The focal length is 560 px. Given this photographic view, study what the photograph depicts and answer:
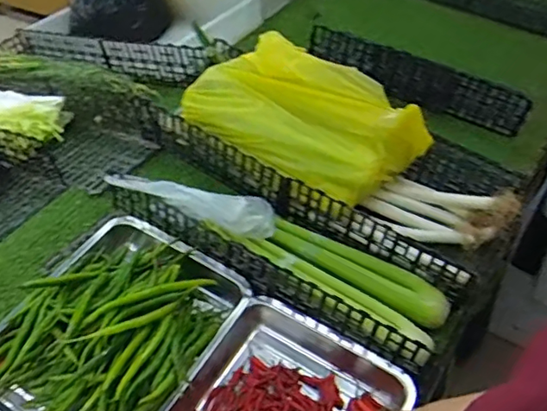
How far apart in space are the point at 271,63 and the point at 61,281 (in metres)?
0.560

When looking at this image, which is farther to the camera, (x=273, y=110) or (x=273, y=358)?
(x=273, y=110)

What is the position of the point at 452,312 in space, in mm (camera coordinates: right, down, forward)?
(309, 186, 975)

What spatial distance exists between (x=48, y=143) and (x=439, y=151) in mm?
871

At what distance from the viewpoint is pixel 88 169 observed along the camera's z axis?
1.135 m

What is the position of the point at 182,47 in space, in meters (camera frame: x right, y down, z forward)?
(-0.210, -0.363, 1.288)

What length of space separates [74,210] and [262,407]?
0.517 metres

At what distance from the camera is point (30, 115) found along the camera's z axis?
4.020 feet

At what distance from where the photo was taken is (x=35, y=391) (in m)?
0.783

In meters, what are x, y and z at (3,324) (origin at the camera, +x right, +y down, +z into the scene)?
(-0.410, 0.179, 0.809)

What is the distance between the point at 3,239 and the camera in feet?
3.211

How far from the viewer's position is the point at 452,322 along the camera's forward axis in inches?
38.79

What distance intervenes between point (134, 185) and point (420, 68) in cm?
79.4

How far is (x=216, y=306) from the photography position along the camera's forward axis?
0.921 meters

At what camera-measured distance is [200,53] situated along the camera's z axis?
1.270 meters

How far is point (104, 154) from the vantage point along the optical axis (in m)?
1.172

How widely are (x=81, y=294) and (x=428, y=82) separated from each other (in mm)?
986

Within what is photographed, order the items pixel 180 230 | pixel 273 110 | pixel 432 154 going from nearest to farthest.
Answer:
pixel 180 230 < pixel 273 110 < pixel 432 154

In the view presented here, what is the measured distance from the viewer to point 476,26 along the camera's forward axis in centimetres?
176.5

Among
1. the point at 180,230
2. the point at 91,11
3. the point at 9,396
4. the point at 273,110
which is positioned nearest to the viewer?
the point at 9,396

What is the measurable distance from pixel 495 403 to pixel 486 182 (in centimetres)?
91.8

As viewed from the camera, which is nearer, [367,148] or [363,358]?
[363,358]

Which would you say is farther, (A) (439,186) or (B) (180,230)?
(A) (439,186)
